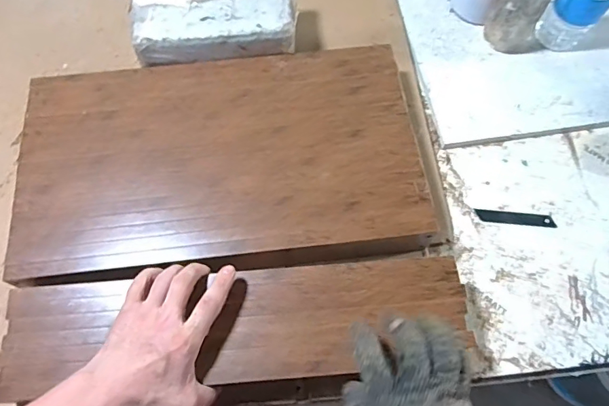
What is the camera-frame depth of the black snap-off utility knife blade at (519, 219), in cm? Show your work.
Edge pixels: (476, 214), (554, 222)
Real size across the line of sight ≈ 10.0 cm
Apparent size = √((554 - 476)² + (222 - 214)²) = 78 px
Focal length ≈ 460 px
Depth = focal length × real size / apparent size = 460 × 10.0 / 78 = 59.0 cm
